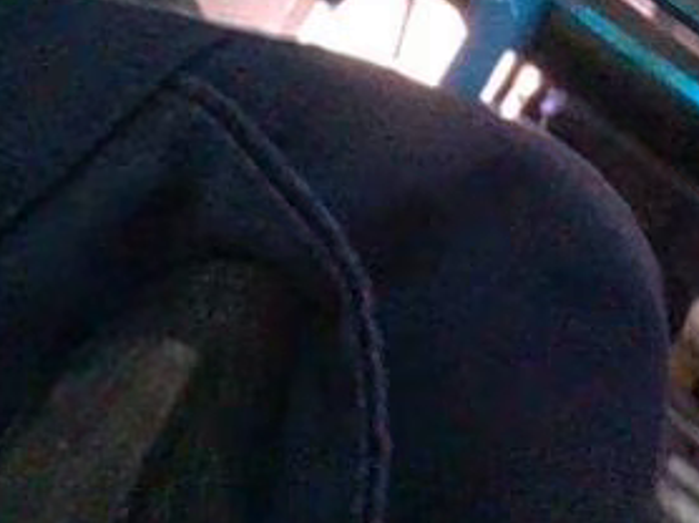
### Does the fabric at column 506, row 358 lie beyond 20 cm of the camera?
nope

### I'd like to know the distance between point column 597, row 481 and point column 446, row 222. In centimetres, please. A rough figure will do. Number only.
3

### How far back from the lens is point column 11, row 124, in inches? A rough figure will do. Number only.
4

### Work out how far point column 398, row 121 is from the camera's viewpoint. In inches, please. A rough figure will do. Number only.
4

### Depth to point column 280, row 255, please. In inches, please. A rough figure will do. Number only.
4

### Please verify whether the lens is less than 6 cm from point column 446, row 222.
nope

